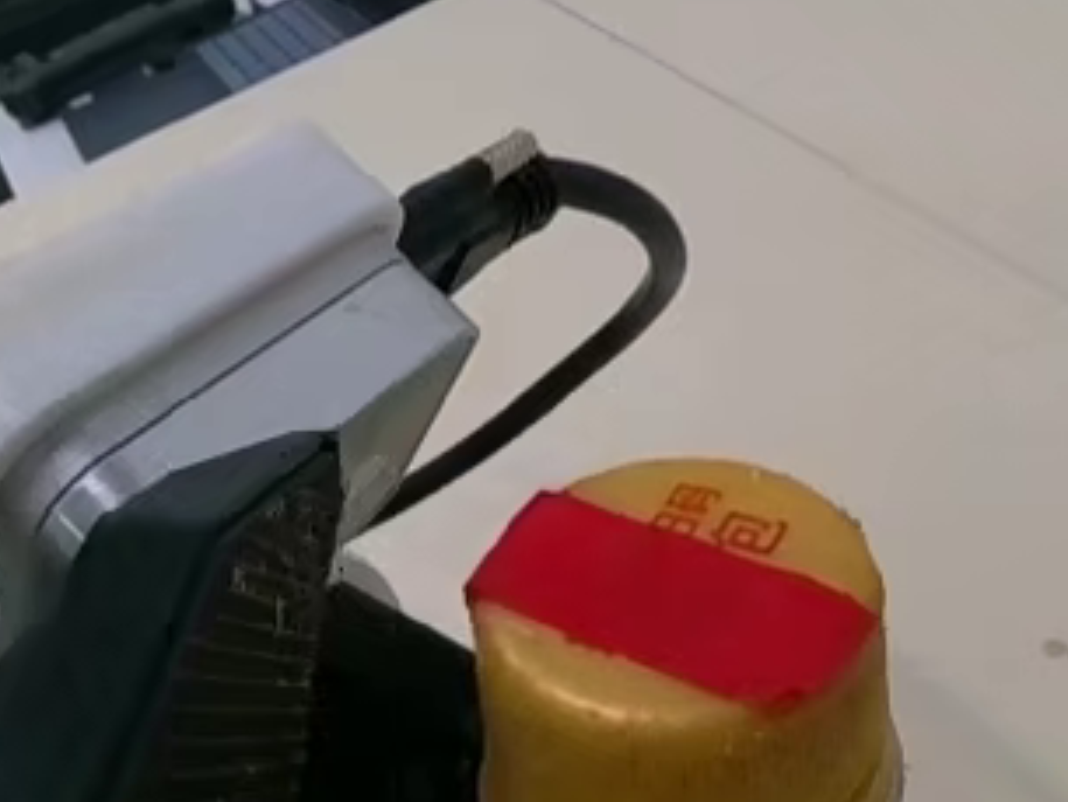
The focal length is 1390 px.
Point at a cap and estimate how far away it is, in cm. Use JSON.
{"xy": [677, 614], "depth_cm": 8.9}
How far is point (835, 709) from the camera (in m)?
0.09
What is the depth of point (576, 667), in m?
0.09
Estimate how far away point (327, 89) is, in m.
0.64
